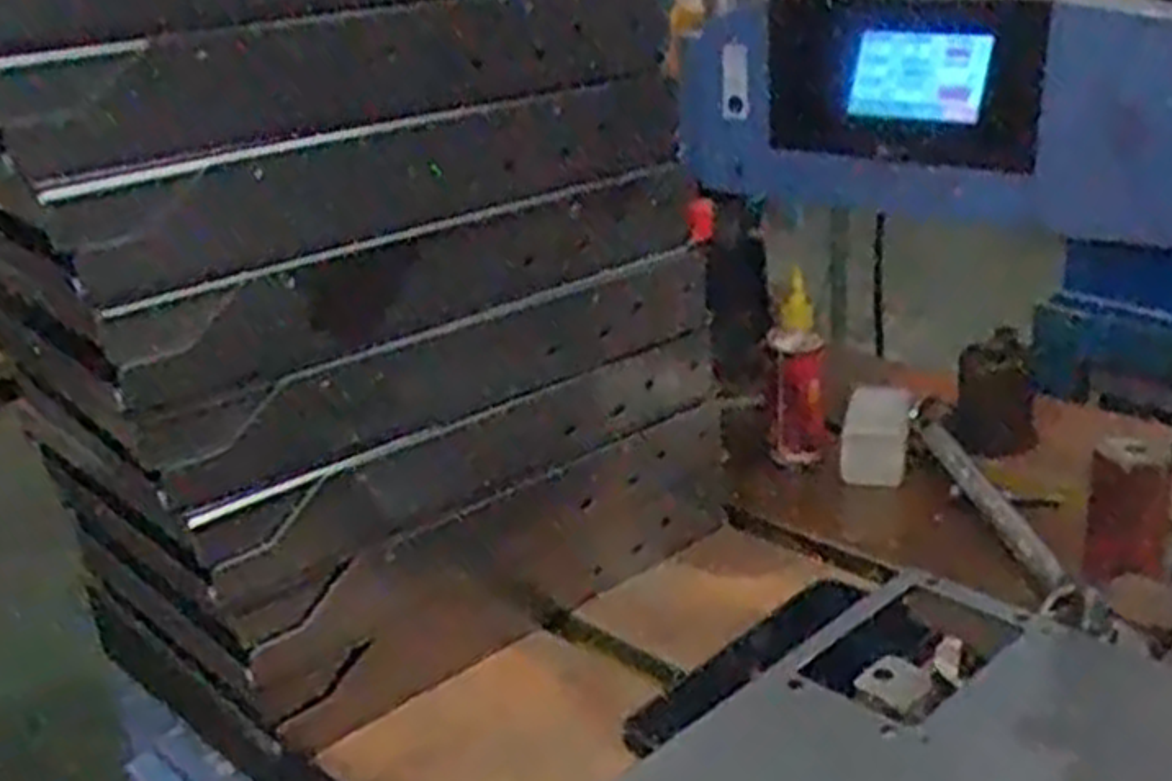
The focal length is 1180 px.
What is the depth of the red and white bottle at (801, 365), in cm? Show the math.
Opposite edges: (794, 265), (802, 466)
True span ~ 14.0 cm
Span in the image = sqrt((802 - 794)**2 + (466 - 265)**2) = 201 px
Depth = focal length * true span / span in the image = 1180 * 14.0 / 201 = 82.2 cm
